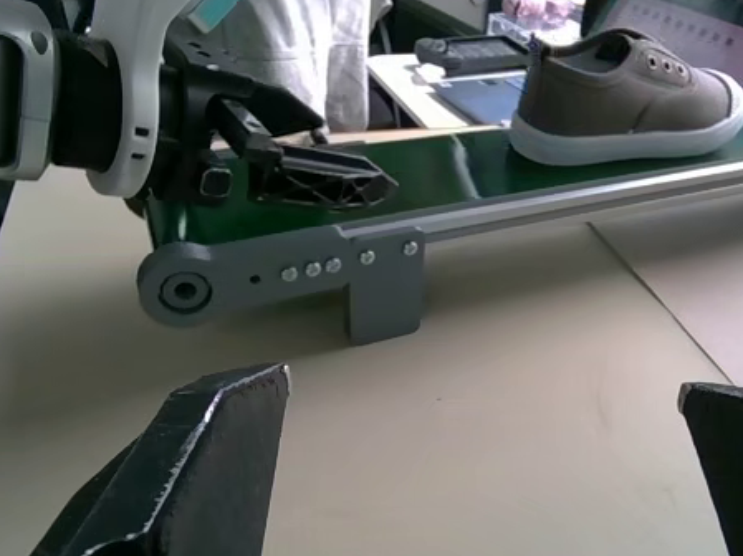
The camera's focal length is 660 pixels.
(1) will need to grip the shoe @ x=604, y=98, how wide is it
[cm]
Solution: 7.0 cm
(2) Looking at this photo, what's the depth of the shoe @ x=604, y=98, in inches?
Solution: 14.0 in
